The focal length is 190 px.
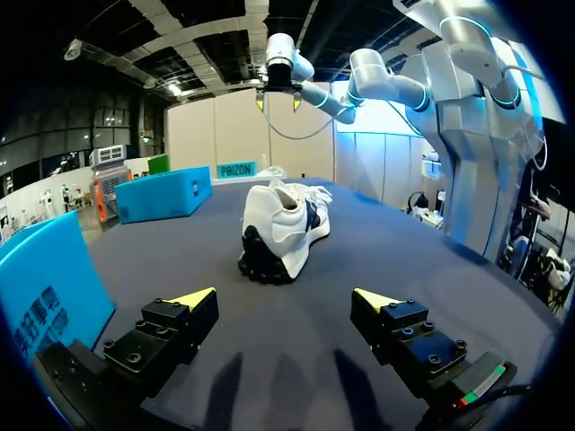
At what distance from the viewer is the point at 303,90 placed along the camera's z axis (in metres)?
0.641

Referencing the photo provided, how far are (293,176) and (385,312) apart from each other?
245.2cm

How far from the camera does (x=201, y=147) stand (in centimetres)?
240.7

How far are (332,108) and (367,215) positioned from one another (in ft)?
1.892

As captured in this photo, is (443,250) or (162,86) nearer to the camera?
(443,250)

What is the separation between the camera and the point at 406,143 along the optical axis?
221.5 cm

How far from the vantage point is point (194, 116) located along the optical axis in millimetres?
2235

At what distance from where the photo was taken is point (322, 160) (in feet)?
7.625

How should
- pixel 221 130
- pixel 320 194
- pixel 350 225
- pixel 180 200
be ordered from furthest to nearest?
pixel 221 130 > pixel 180 200 > pixel 350 225 > pixel 320 194

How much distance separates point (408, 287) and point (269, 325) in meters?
0.184

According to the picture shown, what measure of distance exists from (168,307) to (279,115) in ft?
8.148

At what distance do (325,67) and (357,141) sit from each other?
5.061 metres

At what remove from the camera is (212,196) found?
818mm

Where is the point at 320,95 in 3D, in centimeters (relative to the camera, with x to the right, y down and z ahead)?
(14.9, -53.9, 68.5)

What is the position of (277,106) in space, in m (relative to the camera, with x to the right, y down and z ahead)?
(-0.109, -1.445, 2.104)

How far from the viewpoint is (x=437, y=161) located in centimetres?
207.6

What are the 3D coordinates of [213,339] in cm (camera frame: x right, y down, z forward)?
(-7.2, 11.9, 15.2)

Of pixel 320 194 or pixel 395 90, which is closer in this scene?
pixel 320 194

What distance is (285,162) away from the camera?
2.392m

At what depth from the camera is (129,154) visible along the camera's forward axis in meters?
4.281

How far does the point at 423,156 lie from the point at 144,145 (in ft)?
24.725

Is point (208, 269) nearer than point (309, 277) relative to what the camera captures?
No

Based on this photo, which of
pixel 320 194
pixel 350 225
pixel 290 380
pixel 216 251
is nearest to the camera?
pixel 290 380
